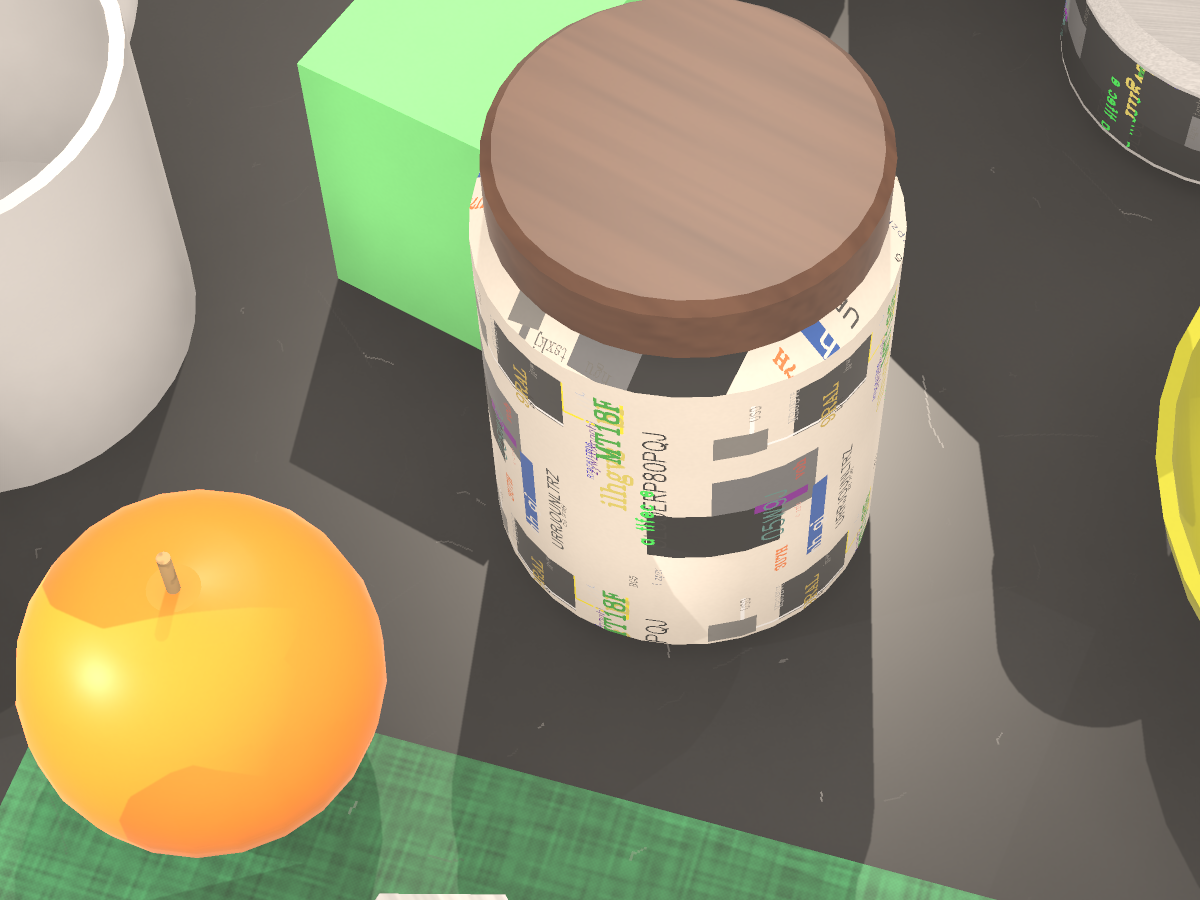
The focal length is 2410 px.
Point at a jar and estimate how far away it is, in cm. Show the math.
Position in the image: (686, 313)
Edges: (479, 322), (894, 322)
Size in the image = 894 - 479 = 415 px
Real size ≈ 7.2 cm
Distance from the camera = focal length × real size / size in the image = 2410 × 7.2 / 415 = 41.8 cm
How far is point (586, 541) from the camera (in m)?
0.45
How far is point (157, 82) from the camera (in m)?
0.56
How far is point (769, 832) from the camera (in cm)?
45.2
